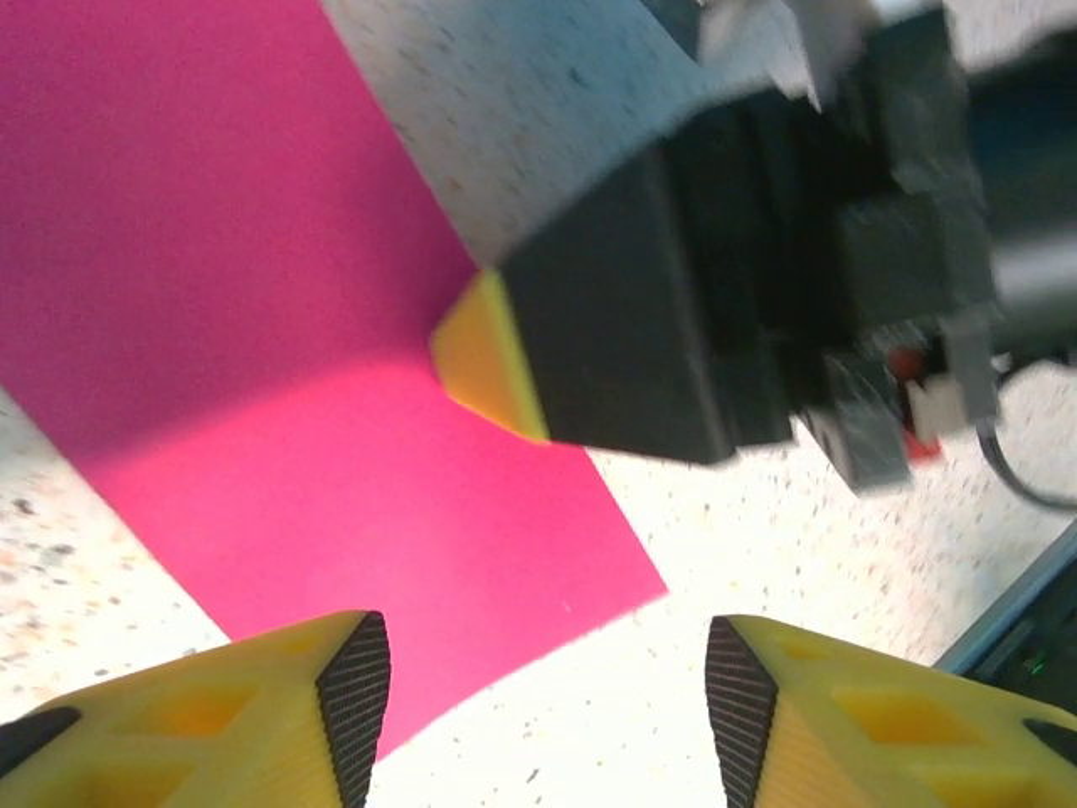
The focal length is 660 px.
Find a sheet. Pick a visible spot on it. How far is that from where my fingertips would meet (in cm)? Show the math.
Where the fingertips would meet: at (547, 643), depth ≈ 9.3 cm
Sheet: at (286, 337), depth ≈ 15.6 cm
Ahead = object depth - fingertip depth = 15.6 - 9.3 = 6.3 cm
Right of the fingertips ≈ -6.1 cm
Down from the fingertips ≈ -5.0 cm
Straight-line distance = √(ahead² + right² + down²) = √(6.3² + (-6.1)² + (-5.0)²) = 10.1 cm
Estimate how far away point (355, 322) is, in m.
0.164
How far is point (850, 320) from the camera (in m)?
0.092
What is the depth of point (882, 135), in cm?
8.7
